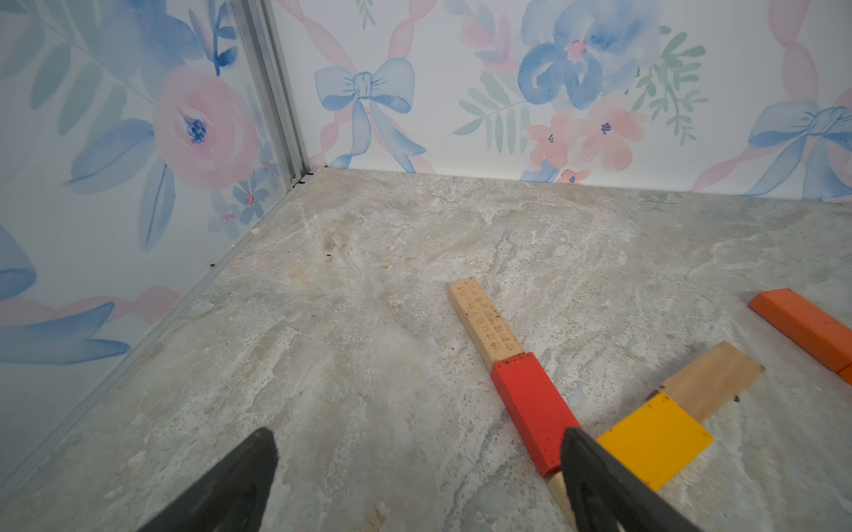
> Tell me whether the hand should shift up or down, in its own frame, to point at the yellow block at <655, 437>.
down
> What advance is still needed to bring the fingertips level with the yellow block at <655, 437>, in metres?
roughly 0.042 m
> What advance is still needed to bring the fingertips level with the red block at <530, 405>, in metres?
roughly 0.059 m
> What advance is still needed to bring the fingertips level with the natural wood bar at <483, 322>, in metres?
roughly 0.115 m
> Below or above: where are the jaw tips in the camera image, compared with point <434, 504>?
above
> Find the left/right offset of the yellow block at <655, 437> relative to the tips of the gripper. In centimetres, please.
12.6 cm to the right
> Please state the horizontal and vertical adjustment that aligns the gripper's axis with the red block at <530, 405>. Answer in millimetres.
64 mm to the right / 55 mm down
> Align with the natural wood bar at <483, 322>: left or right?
right
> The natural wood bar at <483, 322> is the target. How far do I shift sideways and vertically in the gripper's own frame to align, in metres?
0.046 m to the right / 0.042 m down
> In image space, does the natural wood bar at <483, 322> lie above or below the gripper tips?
above
